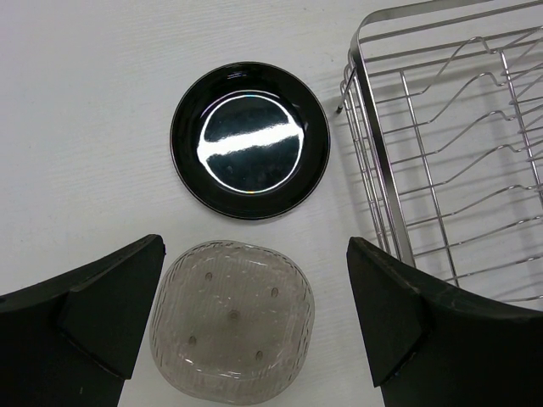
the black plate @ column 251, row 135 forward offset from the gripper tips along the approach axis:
17.6cm
